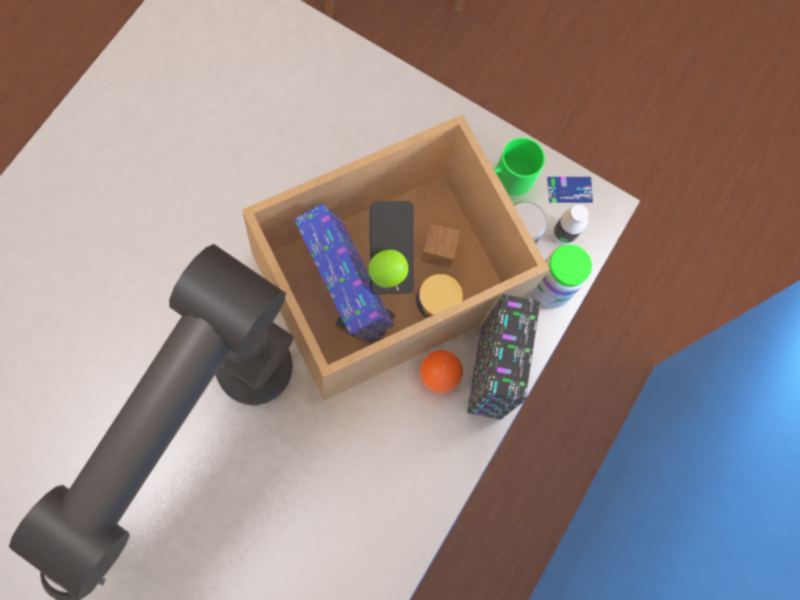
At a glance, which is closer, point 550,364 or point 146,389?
point 146,389

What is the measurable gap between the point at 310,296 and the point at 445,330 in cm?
27.1

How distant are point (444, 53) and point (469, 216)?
112.2 centimetres

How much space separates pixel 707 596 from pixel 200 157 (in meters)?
1.134

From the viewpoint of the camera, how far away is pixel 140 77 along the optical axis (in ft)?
5.803

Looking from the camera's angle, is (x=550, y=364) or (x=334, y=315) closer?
(x=334, y=315)

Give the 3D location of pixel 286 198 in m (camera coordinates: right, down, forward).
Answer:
(-0.181, -0.162, 1.492)

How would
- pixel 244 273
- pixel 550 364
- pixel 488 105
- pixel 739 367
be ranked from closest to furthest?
pixel 244 273
pixel 739 367
pixel 550 364
pixel 488 105

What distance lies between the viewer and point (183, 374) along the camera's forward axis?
1.169 m

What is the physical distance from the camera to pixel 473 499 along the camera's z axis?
2358mm

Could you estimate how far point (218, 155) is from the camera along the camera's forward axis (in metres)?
1.739

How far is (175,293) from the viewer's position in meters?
1.164

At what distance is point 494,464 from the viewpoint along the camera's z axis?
2386 millimetres

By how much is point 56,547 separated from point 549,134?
1879 millimetres

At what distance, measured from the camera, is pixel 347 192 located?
1.596m

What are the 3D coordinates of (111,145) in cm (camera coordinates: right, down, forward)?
(-53.3, -28.6, 172.7)

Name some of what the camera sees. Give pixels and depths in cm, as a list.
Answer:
- box (504,357): 146.1 cm

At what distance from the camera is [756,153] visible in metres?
2.686
